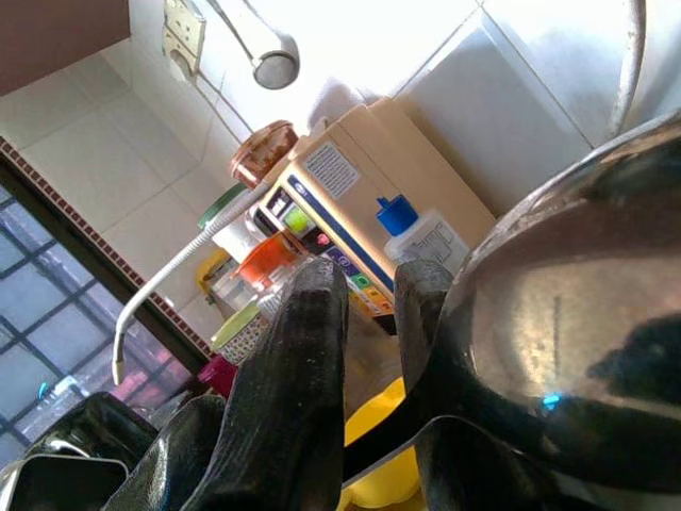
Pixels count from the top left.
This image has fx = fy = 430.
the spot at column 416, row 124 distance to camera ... 50.7 cm.
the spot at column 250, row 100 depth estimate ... 72.2 cm.
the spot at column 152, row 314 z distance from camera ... 94.0 cm.
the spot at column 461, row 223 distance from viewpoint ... 45.4 cm.
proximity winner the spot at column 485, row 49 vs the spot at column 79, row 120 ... The spot at column 485, row 49.
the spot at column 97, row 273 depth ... 105.4 cm.
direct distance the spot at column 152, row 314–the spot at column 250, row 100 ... 52.2 cm.
